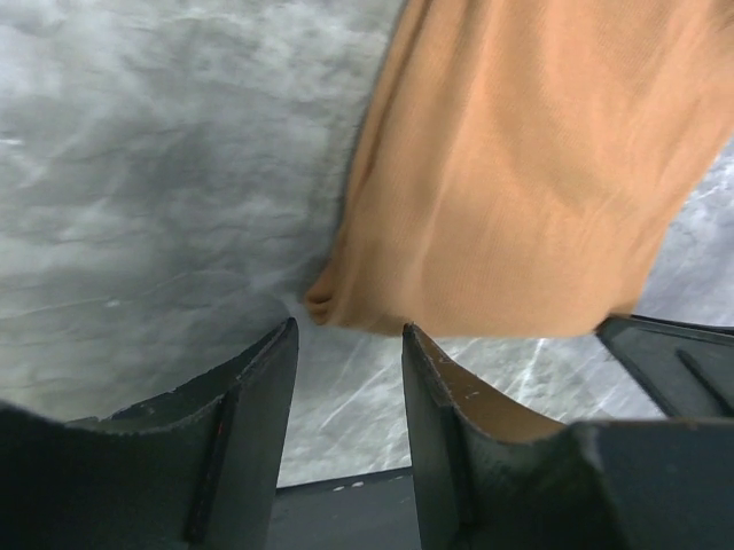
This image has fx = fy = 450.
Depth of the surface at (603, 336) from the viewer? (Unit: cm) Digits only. 22.9
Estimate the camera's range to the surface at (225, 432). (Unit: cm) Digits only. 7.7
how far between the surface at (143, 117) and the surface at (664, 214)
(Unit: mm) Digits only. 251
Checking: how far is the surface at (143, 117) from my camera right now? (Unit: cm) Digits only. 10.2
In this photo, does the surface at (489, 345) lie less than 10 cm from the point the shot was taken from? no
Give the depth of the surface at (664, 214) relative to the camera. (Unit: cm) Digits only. 23.8
